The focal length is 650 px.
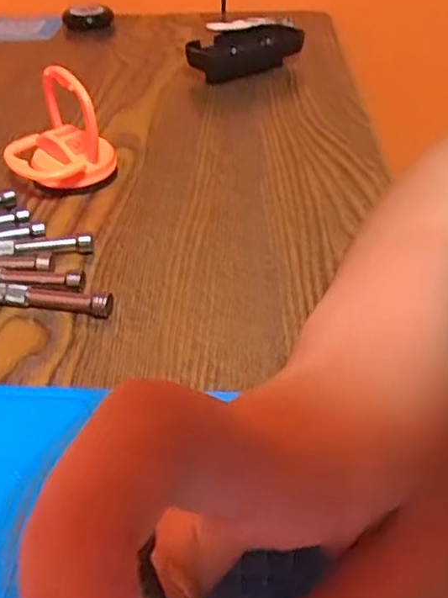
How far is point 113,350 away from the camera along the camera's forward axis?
28.8 cm

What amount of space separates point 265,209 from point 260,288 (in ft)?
0.260

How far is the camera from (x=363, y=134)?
19.08 inches

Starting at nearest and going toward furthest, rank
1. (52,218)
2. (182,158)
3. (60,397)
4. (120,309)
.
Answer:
1. (60,397)
2. (120,309)
3. (52,218)
4. (182,158)

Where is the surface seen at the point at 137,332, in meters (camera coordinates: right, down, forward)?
(-0.040, 0.015, 0.298)

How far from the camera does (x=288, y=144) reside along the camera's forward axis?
0.467m

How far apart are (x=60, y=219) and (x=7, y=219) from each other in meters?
0.033

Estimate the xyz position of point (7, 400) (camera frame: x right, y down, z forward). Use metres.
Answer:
(-0.087, 0.041, 0.259)

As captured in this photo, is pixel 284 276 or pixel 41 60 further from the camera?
pixel 41 60

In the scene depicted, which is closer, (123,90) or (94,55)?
(123,90)

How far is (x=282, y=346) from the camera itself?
11.38 inches

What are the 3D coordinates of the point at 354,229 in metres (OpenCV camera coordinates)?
(0.073, -0.039, 0.370)

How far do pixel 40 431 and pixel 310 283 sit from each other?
152 mm

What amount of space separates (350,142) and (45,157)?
8.39 inches

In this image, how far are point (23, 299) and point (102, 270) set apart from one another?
4.6 cm

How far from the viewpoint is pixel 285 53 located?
1.982ft

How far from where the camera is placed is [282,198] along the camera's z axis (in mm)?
402

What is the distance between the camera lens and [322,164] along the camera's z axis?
1.458 feet

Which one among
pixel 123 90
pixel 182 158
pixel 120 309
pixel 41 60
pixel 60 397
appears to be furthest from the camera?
pixel 41 60

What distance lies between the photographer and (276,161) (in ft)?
1.456

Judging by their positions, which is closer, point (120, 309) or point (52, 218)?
point (120, 309)

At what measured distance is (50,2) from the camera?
1.042 metres

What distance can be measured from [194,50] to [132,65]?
77mm
